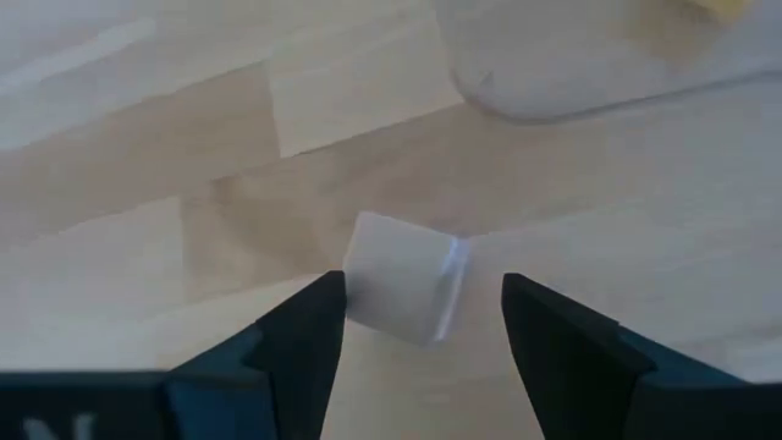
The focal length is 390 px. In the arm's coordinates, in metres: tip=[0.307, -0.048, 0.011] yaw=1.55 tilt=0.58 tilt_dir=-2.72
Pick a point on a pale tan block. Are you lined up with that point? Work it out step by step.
Pale tan block: pixel (397, 293)
Going straight down, the gripper lands at: (427, 282)
Gap right in the image ≈ -0.007 m
Gap up in the image ≈ -0.003 m
Image right, in the arm's axes = (cos(yaw), sin(yaw)) = (cos(1.55), sin(1.55)) = (0.021, 1.000)
Image up, in the arm's axes = (-sin(yaw), cos(yaw)) = (-1.000, 0.021)
Move = gap right × image right + gap up × image up = -0.007 × (0.021, 1.000) + (-0.003) × (-1.000, 0.021) = (0.003, -0.007) m
Target = tip + move = (0.307, -0.048) + (0.003, -0.007) = (0.310, -0.055) m
Length of the move = √(0.003² + (-0.007)²) = 0.008 m
Lined up (within 0.02 m)? 0.008 < 0.02, so yes
